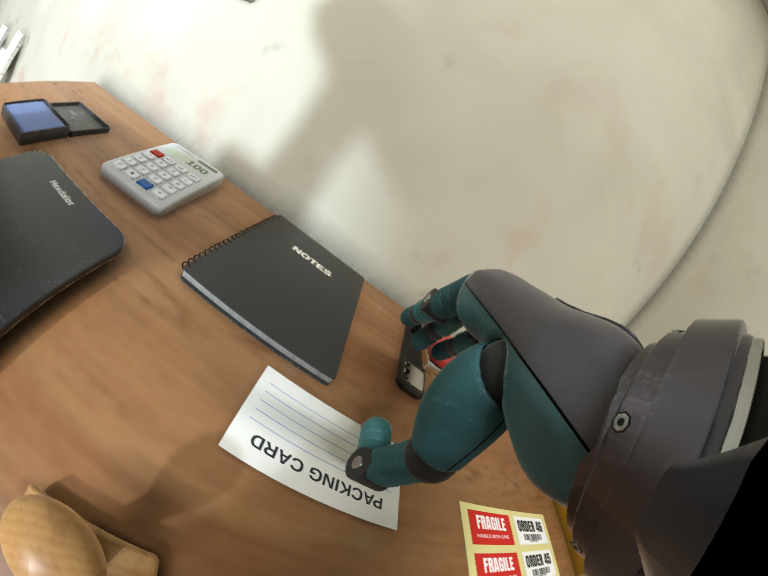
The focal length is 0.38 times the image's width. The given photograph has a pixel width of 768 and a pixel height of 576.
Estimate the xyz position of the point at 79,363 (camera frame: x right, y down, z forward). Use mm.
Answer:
(-163, 40, 91)

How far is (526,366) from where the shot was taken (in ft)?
0.205

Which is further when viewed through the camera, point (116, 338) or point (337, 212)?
point (337, 212)

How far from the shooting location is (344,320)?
29.2cm

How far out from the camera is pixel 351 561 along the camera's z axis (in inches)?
4.52

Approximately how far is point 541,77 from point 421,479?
1.593 feet

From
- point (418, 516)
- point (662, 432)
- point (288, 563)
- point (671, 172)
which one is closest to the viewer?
point (662, 432)

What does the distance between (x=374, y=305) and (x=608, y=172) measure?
17.51 inches

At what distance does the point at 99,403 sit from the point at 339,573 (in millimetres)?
156

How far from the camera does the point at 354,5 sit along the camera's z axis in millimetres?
268

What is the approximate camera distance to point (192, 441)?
117 millimetres

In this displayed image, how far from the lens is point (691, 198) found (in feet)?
1.162

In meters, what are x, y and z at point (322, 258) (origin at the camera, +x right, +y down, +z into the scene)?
(-0.078, -0.037, 0.364)

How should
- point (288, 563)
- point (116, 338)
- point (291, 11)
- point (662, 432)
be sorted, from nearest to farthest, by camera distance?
point (662, 432)
point (288, 563)
point (116, 338)
point (291, 11)

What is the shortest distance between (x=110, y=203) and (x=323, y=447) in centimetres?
27.6

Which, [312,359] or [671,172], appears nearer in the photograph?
[312,359]

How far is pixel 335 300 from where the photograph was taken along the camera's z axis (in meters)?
0.309

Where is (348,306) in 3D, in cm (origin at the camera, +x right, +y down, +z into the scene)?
(-3.9, 2.0, 31.8)

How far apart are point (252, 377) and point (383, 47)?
414 millimetres

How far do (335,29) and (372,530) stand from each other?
0.533m

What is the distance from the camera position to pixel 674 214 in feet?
1.231

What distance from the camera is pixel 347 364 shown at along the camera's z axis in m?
0.261

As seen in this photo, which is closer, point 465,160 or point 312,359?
point 312,359
